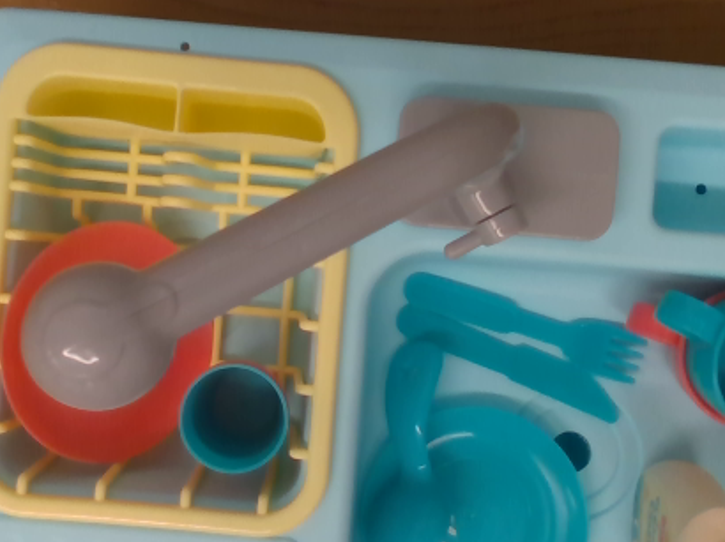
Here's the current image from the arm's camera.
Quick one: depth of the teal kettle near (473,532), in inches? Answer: 18.8 in, roughly.
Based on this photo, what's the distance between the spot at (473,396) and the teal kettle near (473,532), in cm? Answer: About 5.8 cm.
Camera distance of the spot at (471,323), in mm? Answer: It's 482 mm away.
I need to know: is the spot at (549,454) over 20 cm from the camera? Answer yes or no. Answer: Yes.
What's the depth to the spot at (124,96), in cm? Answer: Looks like 43.3 cm.
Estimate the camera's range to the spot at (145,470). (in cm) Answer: Estimated at 43.8 cm.
